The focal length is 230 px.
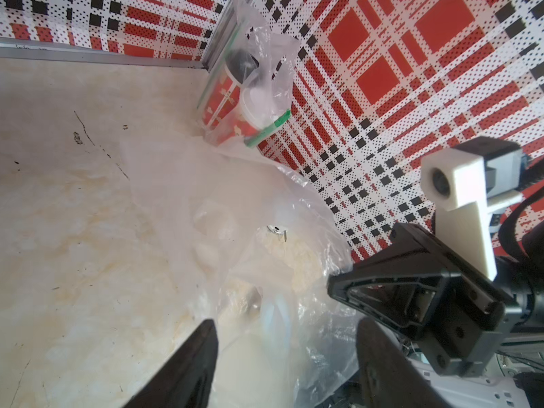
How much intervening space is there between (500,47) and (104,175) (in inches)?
27.79

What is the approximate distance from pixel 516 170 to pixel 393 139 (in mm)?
432

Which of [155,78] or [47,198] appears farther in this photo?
[155,78]

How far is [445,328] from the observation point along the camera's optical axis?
0.162 meters

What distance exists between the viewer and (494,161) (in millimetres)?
126

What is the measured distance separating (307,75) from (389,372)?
2.052 feet

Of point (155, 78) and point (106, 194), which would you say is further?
point (155, 78)

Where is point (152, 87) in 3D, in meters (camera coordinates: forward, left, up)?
(0.529, 0.265, 0.245)

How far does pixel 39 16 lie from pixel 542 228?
0.748 meters

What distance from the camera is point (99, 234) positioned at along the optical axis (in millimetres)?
355

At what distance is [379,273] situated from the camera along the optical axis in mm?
165

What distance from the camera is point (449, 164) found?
0.136 metres

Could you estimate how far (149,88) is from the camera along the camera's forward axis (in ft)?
1.711

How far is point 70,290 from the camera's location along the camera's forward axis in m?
0.312

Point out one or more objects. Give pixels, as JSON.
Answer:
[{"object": "loose transparent carrier bag", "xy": [239, 211]}]

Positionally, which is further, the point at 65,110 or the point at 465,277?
the point at 65,110

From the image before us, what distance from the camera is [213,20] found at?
61.1 cm

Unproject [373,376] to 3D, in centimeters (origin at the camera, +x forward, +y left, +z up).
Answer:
(8.0, -3.6, -5.7)
